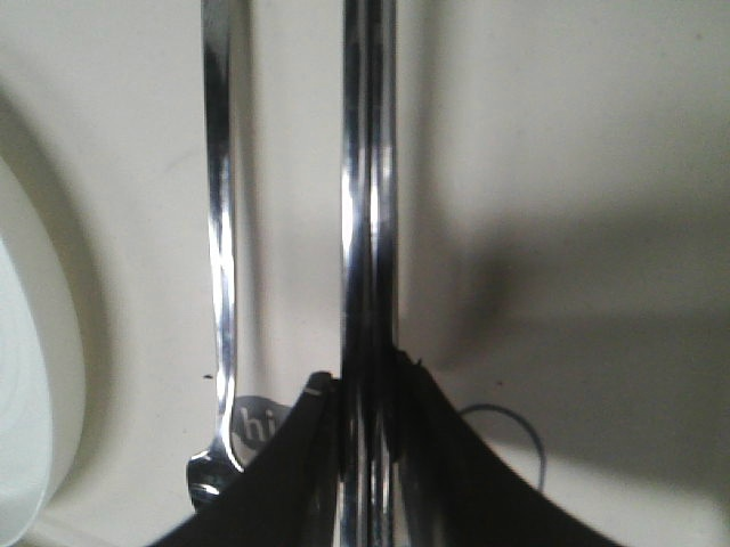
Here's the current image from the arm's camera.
Aligning the TCP with the silver spoon at (213, 467) requires a shift to the left.
Counting only the direction the gripper points, the silver spoon at (213, 467) is ahead of the jaw tips by 2.7 cm.
In the gripper frame, the vertical correction needed to align with the silver spoon at (213, 467) is 3.7 cm down.
